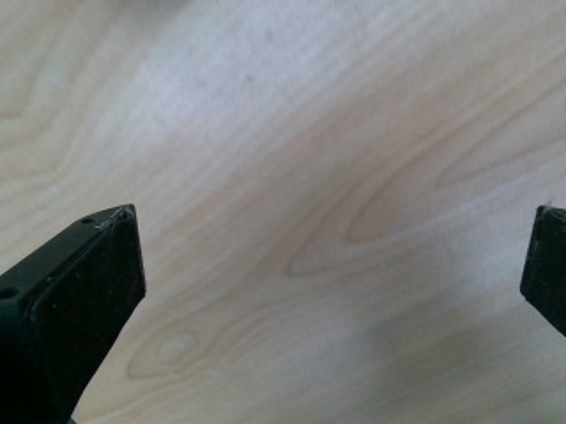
pixel 427,355 behind pixel 512,204 (depth): 22 mm.
pixel 276,361 behind pixel 441,182 (depth): 32 mm.
pixel 142,370 behind pixel 137,101 (depth): 36 mm.
estimated depth of pixel 317,366: 167 mm.
pixel 276,361 to pixel 512,204 dist: 115 mm.
true distance pixel 317,366 to pixel 137,101: 133 mm.
